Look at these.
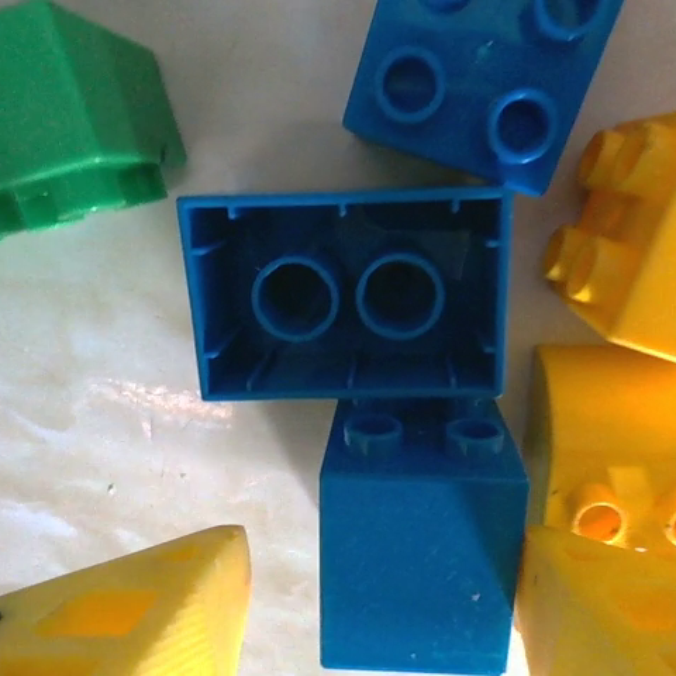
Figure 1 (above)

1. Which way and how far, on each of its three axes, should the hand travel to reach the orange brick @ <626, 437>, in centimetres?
Right 4.2 centimeters / up 1.6 centimeters / forward 1.0 centimeters.
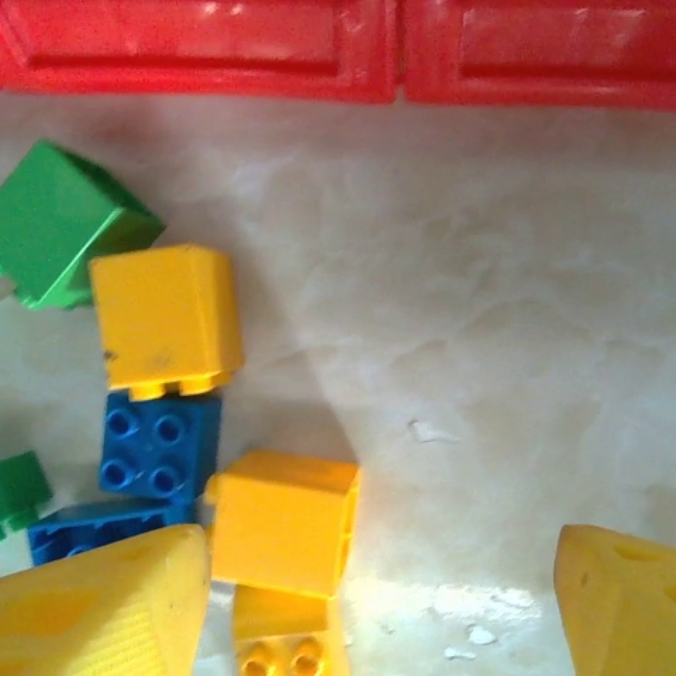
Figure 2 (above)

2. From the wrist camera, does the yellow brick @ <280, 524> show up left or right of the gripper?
Left.
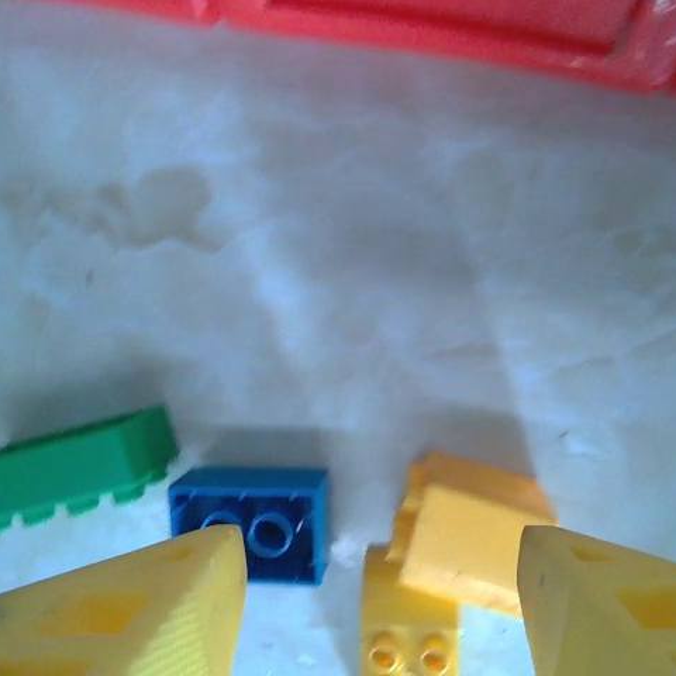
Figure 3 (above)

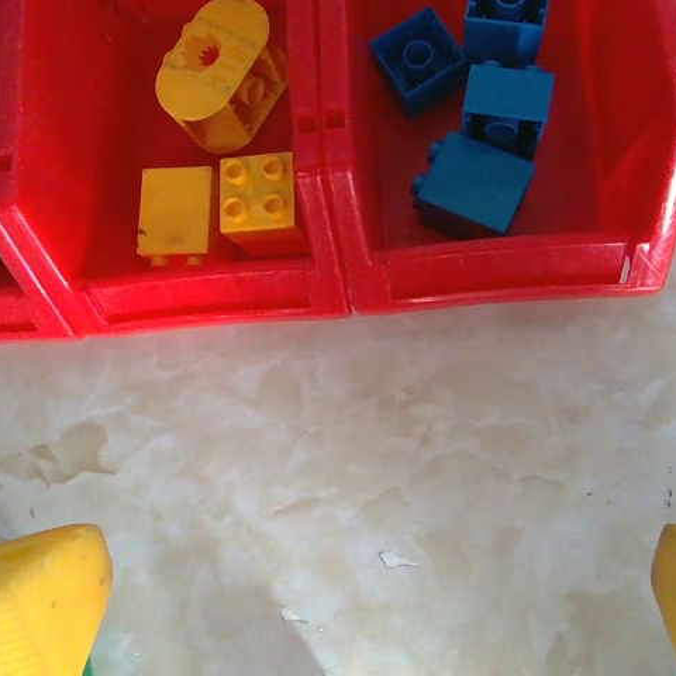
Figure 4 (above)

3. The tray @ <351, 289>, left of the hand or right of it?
Left.
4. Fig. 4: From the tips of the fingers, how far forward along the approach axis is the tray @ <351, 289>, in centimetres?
About 13.3 centimeters.
